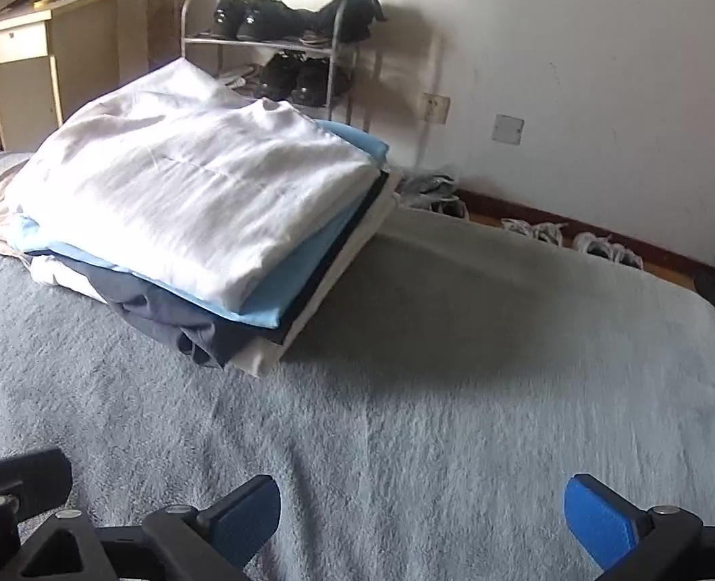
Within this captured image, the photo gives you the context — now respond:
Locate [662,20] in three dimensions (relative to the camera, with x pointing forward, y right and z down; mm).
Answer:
(1033, 776, -771)

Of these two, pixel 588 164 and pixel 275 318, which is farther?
pixel 588 164

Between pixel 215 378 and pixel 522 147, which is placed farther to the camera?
pixel 522 147

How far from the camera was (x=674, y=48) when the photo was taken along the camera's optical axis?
1.07 meters

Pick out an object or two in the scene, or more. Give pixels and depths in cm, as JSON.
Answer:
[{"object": "white crinkled shirt", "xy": [192, 196], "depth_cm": 34.0}]

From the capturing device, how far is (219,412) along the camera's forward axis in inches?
13.62

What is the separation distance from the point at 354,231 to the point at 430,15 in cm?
108.0

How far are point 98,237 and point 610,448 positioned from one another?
16.21 inches

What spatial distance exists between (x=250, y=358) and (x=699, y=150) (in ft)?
4.82

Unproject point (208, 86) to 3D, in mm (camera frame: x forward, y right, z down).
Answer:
(441, -146, -198)

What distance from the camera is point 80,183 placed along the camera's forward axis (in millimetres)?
339

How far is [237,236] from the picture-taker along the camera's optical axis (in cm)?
31.9

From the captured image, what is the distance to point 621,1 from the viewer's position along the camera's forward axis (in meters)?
1.04

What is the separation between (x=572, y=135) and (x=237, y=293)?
51.89 inches

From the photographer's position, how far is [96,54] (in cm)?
120.1

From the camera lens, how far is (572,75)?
1.22 m

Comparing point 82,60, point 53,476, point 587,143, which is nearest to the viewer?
point 53,476

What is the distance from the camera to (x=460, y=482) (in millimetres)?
320
